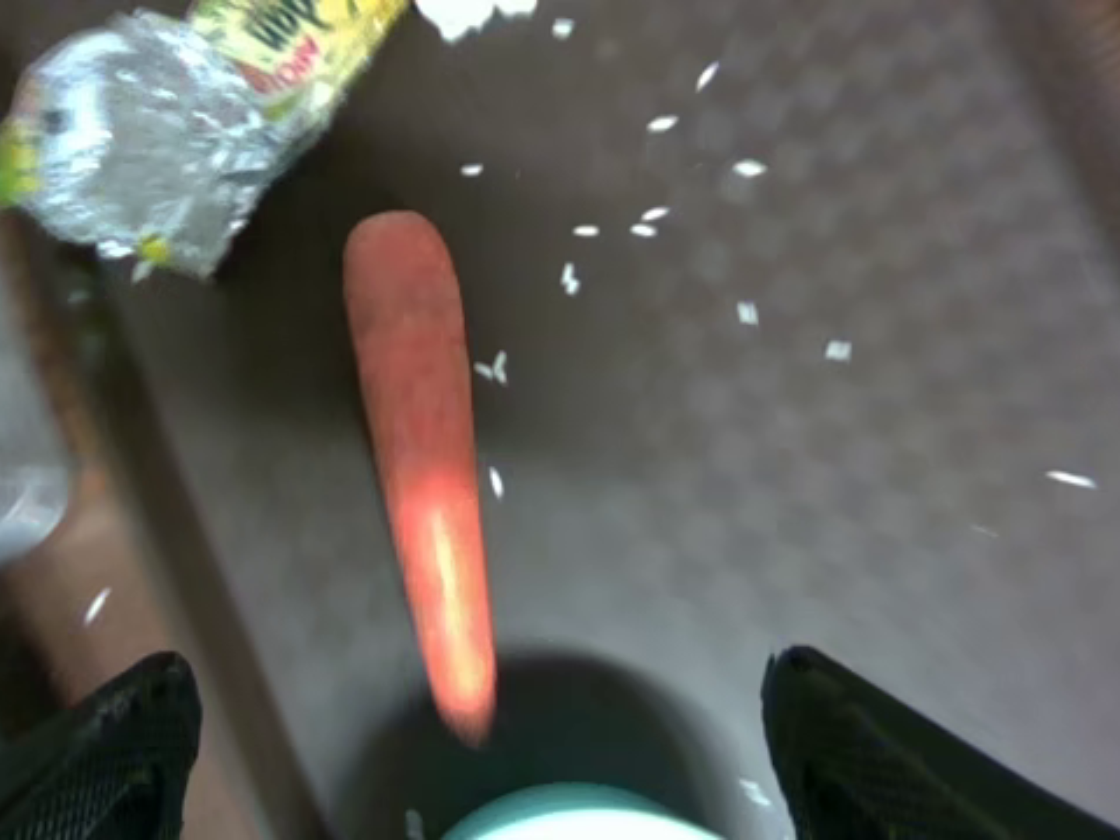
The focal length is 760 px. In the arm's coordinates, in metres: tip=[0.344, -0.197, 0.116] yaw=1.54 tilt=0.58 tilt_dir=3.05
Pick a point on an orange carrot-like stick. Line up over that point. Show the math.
Orange carrot-like stick: at (402, 299)
Going straight down, the gripper lands at: (462, 600)
Offset right in the image ≈ -0.016 m
Offset up in the image ≈ 0.074 m
Image right, in the arm's axes = (cos(yaw), sin(yaw)) = (cos(1.54), sin(1.54)) = (0.031, 1.000)
Image up, in the arm's axes = (-sin(yaw), cos(yaw)) = (-1.000, 0.031)
Move = offset right × image right + offset up × image up = -0.016 × (0.031, 1.000) + 0.074 × (-1.000, 0.031) = (-0.074, -0.014) m
Goal = tip + move = (0.344, -0.197) + (-0.074, -0.014) = (0.270, -0.211) m
Length of the move = √((-0.074)² + (-0.014)²) = 0.075 m
Lined up before moving (within 0.02 m)? 0.075 ≥ 0.02, so no
